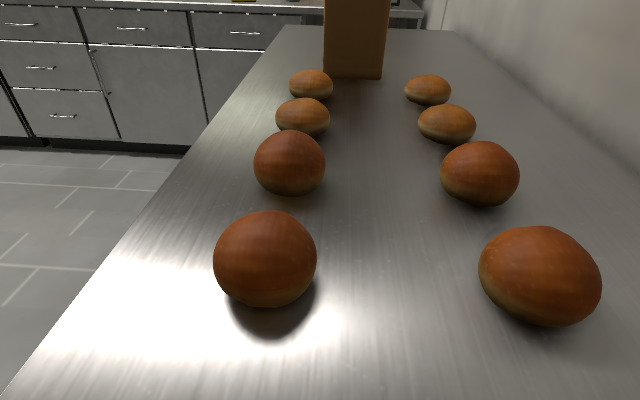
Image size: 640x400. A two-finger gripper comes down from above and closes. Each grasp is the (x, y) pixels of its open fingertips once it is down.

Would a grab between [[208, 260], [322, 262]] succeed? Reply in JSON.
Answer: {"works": true}

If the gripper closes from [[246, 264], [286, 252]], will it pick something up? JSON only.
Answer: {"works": false, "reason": "too_narrow"}

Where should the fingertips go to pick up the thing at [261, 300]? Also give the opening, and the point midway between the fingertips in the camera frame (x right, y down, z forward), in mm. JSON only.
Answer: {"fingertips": [[209, 276], [317, 242]], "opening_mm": 90, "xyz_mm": [-42, 47, 272]}

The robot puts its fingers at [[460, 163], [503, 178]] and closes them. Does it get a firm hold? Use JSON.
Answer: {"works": false, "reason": "too_narrow"}

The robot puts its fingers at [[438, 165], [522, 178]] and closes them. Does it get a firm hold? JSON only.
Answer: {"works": true}

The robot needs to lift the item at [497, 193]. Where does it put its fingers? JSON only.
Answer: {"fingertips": [[438, 167], [522, 177]]}

